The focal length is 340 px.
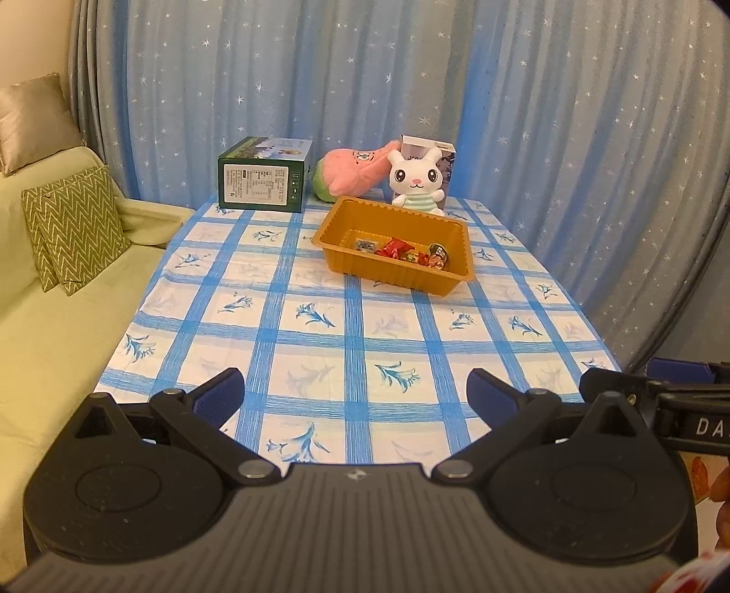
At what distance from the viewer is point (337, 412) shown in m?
0.373

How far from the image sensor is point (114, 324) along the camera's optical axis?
84.3 cm

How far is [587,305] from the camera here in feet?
3.861

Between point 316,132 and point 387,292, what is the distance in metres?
0.709

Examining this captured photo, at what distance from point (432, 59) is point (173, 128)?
3.227 ft

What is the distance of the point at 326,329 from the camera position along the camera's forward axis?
19.05 inches

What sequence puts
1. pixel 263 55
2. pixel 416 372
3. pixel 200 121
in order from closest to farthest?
pixel 416 372 → pixel 263 55 → pixel 200 121

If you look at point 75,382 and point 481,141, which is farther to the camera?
point 481,141

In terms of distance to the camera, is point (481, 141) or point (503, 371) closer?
point (503, 371)

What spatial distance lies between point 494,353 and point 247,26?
3.738 ft

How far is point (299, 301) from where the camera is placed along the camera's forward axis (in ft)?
1.729

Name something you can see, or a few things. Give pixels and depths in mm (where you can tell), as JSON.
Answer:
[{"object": "snacks", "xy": [400, 249], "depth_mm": 639}, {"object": "tray", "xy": [356, 267], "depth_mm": 579}, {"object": "box", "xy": [449, 169], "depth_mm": 791}, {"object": "sofa", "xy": [54, 347]}, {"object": "pink plush", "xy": [353, 174], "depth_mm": 793}, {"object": "bunny", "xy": [417, 181], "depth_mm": 735}]

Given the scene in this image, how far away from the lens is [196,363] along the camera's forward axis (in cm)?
39.7

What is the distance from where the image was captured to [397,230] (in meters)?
0.709

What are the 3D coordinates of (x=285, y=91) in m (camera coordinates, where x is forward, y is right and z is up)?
(0.941, -0.226, 0.629)

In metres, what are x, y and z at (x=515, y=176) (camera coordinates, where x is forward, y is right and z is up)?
(0.947, 0.500, 0.353)

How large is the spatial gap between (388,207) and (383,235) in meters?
0.062

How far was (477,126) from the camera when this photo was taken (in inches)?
36.39
